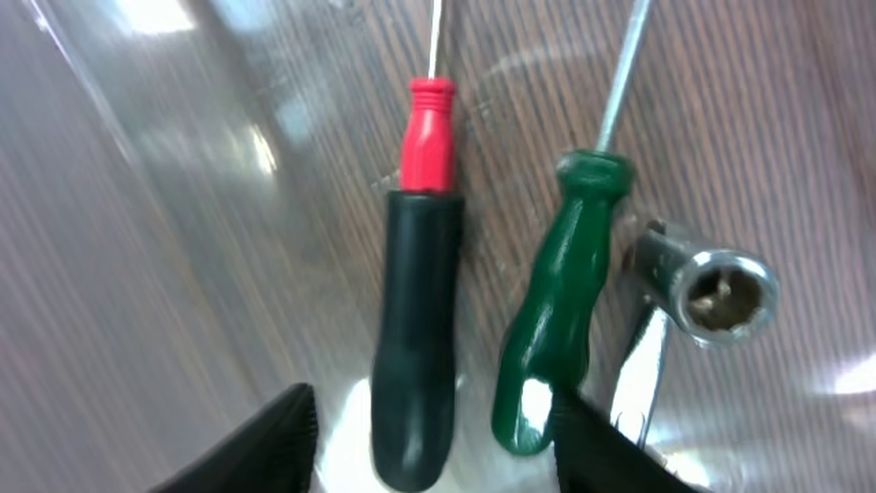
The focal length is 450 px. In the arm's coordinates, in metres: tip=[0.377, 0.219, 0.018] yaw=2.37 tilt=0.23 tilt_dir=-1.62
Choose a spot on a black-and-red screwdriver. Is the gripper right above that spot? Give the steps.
Black-and-red screwdriver: at (418, 329)
Spot straight below the gripper: (432, 408)
Error right in the picture ≈ -0.004 m
Error up in the picture ≈ 0.018 m
Picture right, in the arm's axes = (cos(yaw), sin(yaw)) = (cos(2.37), sin(2.37)) = (-0.717, 0.697)
Picture up, in the arm's axes = (-sin(yaw), cos(yaw)) = (-0.697, -0.717)
Move = error right × picture right + error up × picture up = -0.004 × (-0.717, 0.697) + 0.018 × (-0.697, -0.717) = (-0.010, -0.016) m
Goal = tip + move = (0.377, 0.219) + (-0.010, -0.016) = (0.367, 0.203) m
Length of the move = √((-0.010)² + (-0.016)²) = 0.019 m
Lined up (within 0.02 m)? 0.019 < 0.02, so yes
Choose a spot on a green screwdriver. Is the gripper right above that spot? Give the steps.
Green screwdriver: at (555, 344)
Spot straight below the gripper: (432, 408)
Error right in the picture ≈ 0.025 m
Error up in the picture ≈ 0.015 m
Picture right, in the arm's axes = (cos(yaw), sin(yaw)) = (cos(2.37), sin(2.37)) = (-0.717, 0.697)
Picture up, in the arm's axes = (-sin(yaw), cos(yaw)) = (-0.697, -0.717)
Move = error right × picture right + error up × picture up = 0.025 × (-0.717, 0.697) + 0.015 × (-0.697, -0.717) = (-0.028, 0.007) m
Goal = tip + move = (0.377, 0.219) + (-0.028, 0.007) = (0.349, 0.226) m
Length of the move = √((-0.028)² + 0.007²) = 0.029 m
Lined up (within 0.02 m)? 0.029 ≥ 0.02, so no
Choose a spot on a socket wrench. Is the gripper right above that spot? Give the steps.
Socket wrench: at (705, 289)
Spot straight below the gripper: (432, 408)
Error right in the picture ≈ 0.046 m
Error up in the picture ≈ 0.033 m
Picture right, in the arm's axes = (cos(yaw), sin(yaw)) = (cos(2.37), sin(2.37)) = (-0.717, 0.697)
Picture up, in the arm's axes = (-sin(yaw), cos(yaw)) = (-0.697, -0.717)
Move = error right × picture right + error up × picture up = 0.046 × (-0.717, 0.697) + 0.033 × (-0.697, -0.717) = (-0.056, 0.008) m
Goal = tip + move = (0.377, 0.219) + (-0.056, 0.008) = (0.321, 0.227) m
Length of the move = √((-0.056)² + 0.008²) = 0.057 m
Lined up (within 0.02 m)? 0.057 ≥ 0.02, so no
